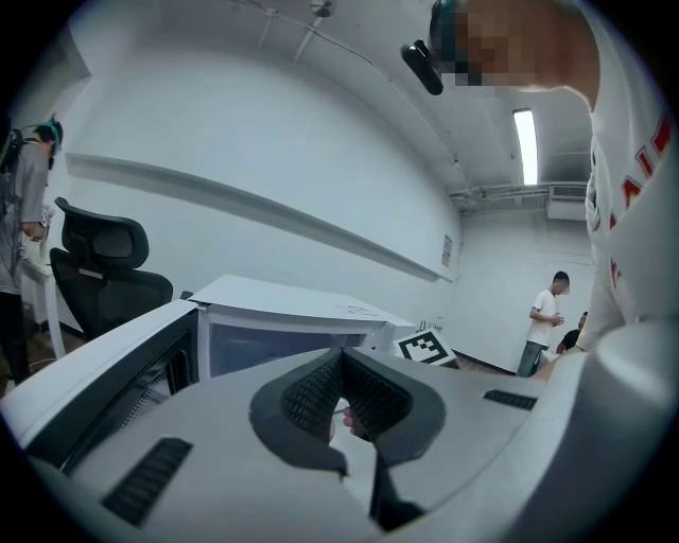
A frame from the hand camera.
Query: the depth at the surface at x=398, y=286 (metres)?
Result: Maybe 2.16 m.
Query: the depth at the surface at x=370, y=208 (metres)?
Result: Maybe 1.56 m.
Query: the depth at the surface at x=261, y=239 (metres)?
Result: Maybe 1.20 m.
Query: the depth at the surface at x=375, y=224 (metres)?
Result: Maybe 1.61 m.
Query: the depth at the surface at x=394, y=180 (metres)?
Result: Maybe 1.71 m.
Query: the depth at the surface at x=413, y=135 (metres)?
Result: Maybe 1.67 m.
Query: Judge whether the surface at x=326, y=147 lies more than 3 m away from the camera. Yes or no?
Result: No
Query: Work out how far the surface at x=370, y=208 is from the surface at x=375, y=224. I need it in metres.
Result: roughly 0.17 m
